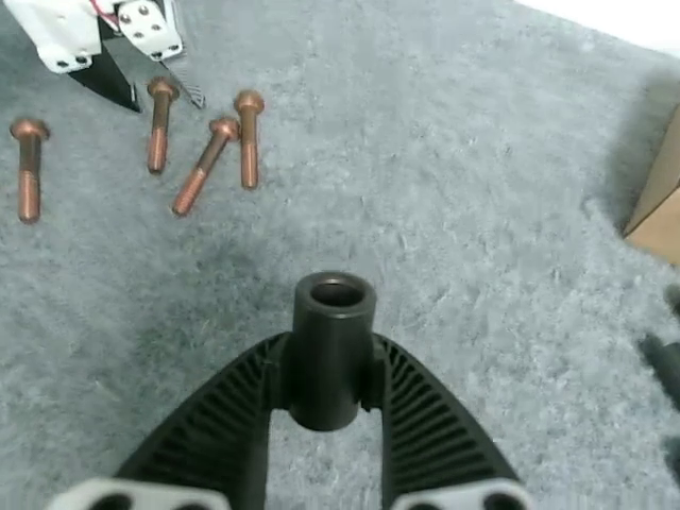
| nearest to cam (pixel x=644, y=130|pixel x=468, y=255) | Pixel x=468, y=255. |
| closer to viewer pixel x=379, y=290 vs pixel x=202, y=490 | Pixel x=202, y=490. |
| nearer to lens (pixel x=517, y=167 / pixel x=632, y=353) | Pixel x=632, y=353. |
| pixel x=517, y=167 → pixel x=219, y=176 length | 196 millimeters. |
| range to pixel x=219, y=176 | 300 millimeters. |
| dist pixel x=379, y=290 to pixel x=644, y=130 | 243 millimeters. |
